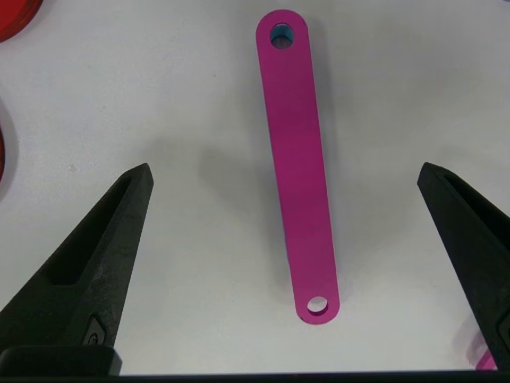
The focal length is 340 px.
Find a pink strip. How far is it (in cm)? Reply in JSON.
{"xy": [298, 165], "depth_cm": 13.8}
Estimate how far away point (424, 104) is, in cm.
14.6
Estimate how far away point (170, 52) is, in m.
0.137
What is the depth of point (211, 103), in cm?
14.2
